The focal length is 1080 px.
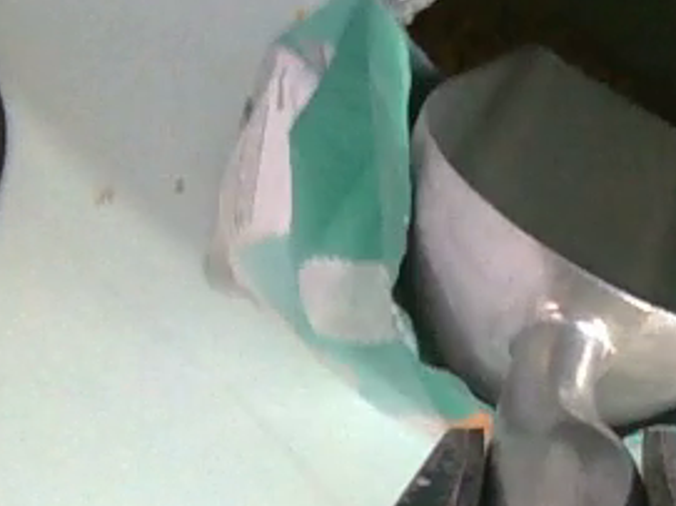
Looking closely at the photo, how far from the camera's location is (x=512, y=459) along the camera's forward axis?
0.407 feet

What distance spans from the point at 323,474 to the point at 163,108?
20.6 cm

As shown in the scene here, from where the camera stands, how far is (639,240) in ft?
0.62

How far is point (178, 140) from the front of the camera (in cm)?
57.6

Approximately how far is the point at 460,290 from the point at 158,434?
34.4cm

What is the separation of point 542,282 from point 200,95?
1.421 ft

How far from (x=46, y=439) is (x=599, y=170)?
0.36 metres

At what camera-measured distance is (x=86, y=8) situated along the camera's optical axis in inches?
23.66

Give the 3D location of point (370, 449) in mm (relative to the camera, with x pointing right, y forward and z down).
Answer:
(16, 517, 94)

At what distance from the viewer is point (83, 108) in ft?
1.89

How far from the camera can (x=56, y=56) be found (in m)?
0.58

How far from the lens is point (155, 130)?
57.5 cm

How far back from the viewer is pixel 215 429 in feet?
1.68

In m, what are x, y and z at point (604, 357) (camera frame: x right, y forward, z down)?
(0.044, 0.173, 0.017)

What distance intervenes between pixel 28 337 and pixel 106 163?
0.316 feet

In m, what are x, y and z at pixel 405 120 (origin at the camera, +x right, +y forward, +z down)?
(0.013, 0.194, -0.023)

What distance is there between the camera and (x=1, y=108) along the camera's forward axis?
22.34 inches
